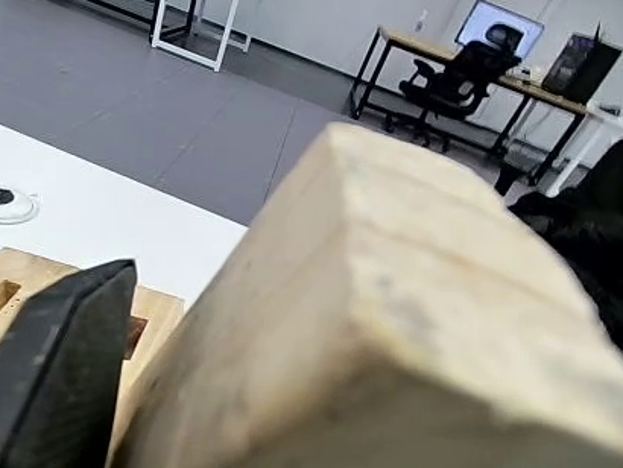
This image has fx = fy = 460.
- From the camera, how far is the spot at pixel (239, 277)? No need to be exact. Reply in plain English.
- 67 mm from the camera.
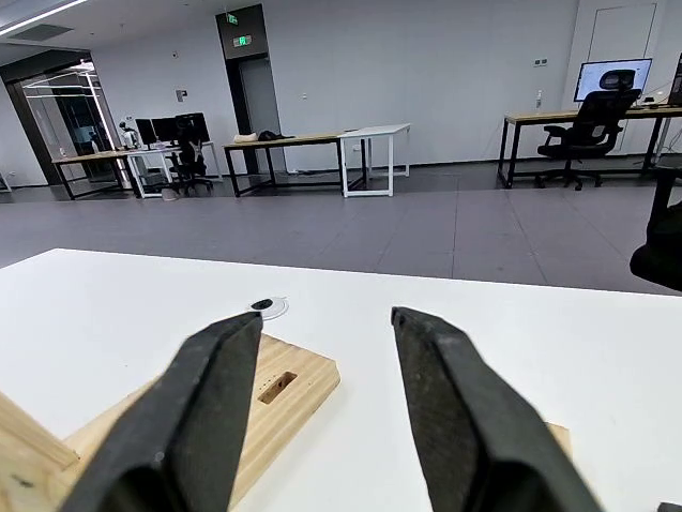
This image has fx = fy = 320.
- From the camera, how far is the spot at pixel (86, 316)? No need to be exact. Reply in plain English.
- 457 mm from the camera.
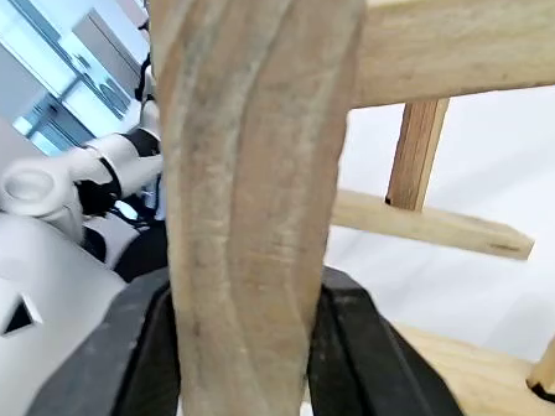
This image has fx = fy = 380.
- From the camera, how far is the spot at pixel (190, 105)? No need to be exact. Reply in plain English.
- 65 mm from the camera.
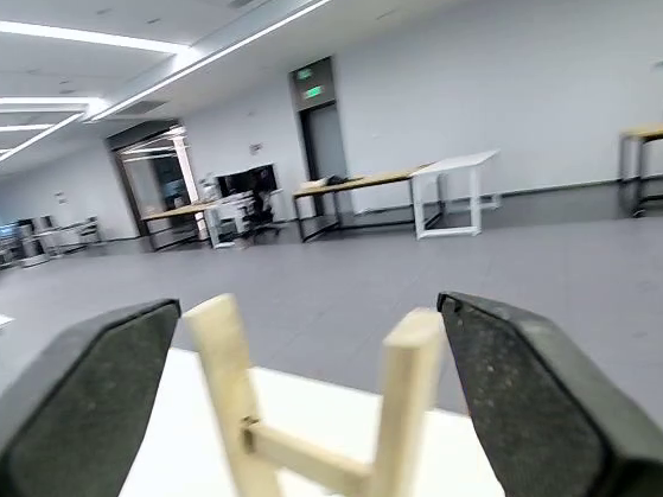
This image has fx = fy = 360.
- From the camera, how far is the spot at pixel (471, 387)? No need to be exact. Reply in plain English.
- 83 mm from the camera.
